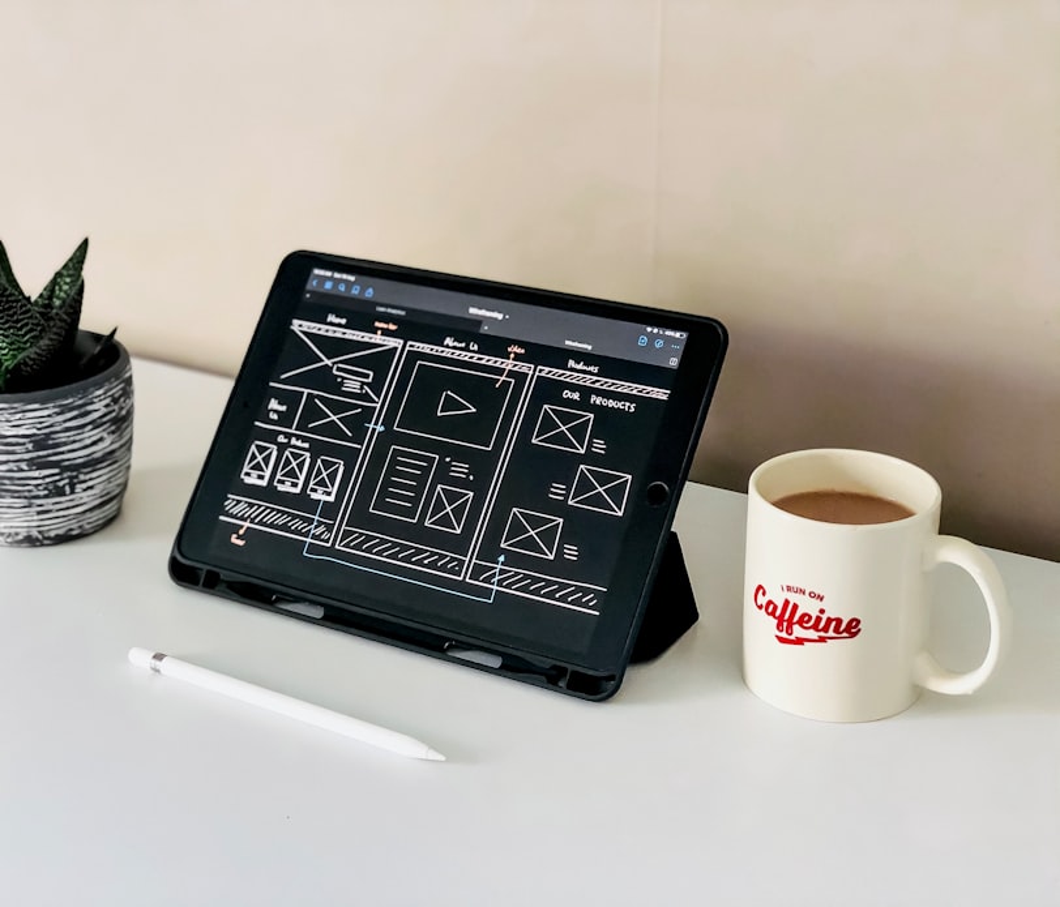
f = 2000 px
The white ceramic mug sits 0.844 m from the camera.
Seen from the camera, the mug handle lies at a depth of 0.850 m.
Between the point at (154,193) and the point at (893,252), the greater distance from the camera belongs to the point at (154,193).
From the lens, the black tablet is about 0.968 m away.
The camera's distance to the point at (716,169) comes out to 1.021 m.
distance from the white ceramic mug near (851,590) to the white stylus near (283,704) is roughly 0.258 m
